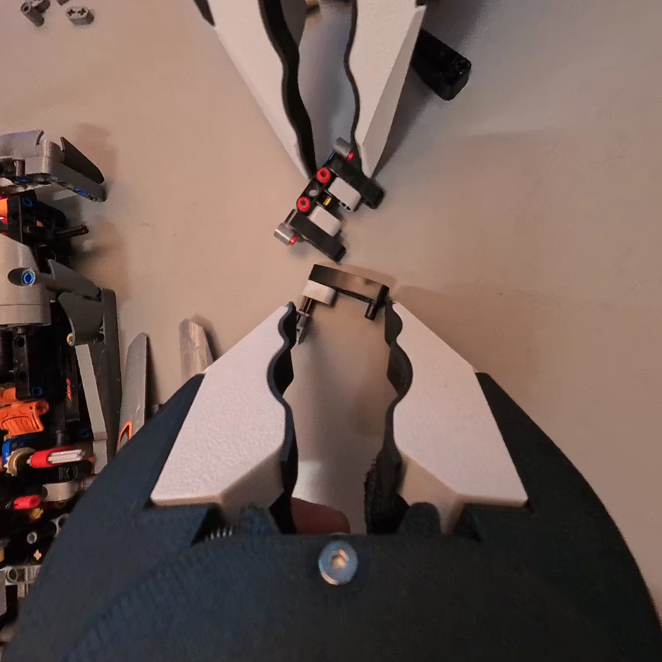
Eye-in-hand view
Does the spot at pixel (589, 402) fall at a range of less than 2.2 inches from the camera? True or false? False
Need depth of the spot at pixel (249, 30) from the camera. Approximately 113 millimetres
